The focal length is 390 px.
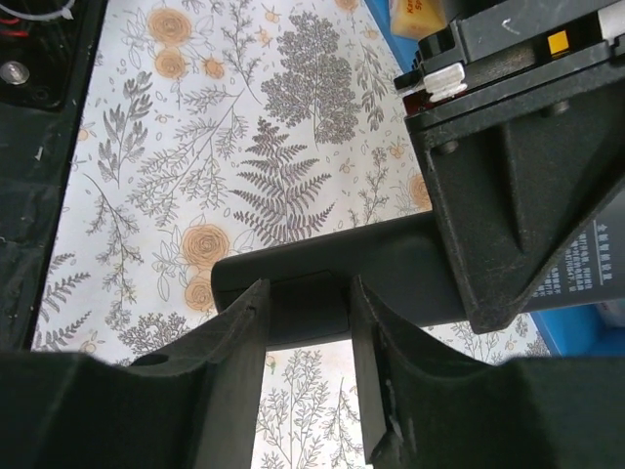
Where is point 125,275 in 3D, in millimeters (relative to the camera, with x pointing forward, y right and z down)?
(306, -150, 29)

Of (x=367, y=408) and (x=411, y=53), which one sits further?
(x=411, y=53)

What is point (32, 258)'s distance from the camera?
0.949 feet

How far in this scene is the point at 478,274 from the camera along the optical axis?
0.428 ft

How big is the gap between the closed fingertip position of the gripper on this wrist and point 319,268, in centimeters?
0.9

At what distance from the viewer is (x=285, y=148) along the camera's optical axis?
37.3 centimetres

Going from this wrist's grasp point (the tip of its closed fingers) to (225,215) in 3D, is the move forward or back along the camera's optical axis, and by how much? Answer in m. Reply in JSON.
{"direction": "forward", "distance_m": 0.192}

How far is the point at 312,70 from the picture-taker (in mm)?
403

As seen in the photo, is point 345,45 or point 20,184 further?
point 345,45

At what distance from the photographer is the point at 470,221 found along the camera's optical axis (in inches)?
4.84

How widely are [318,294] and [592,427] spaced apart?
121 millimetres

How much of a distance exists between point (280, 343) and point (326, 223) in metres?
0.22

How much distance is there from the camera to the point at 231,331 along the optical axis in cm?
9.2

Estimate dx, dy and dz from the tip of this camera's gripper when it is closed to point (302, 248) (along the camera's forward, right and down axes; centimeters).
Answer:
(0.8, -0.3, -1.5)

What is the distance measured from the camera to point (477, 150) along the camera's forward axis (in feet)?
0.37

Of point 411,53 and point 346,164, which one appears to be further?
point 411,53

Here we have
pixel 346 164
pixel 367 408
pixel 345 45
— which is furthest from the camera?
pixel 345 45

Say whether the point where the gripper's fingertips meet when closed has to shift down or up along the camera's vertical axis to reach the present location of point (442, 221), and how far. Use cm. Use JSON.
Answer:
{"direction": "up", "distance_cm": 2.5}

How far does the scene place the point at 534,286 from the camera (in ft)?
0.42

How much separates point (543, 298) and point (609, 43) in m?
0.08

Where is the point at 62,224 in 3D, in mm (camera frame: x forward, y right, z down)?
(298, -197, -11)

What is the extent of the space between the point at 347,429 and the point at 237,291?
23.9 cm

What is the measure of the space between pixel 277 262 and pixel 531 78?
0.344ft

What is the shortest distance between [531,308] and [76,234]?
312mm

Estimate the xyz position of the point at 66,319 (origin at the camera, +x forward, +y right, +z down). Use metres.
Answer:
(0.286, -0.185, 0.061)

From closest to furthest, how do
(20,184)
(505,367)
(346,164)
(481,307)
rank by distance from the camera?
(505,367) < (481,307) < (20,184) < (346,164)

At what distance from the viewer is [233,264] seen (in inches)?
6.45
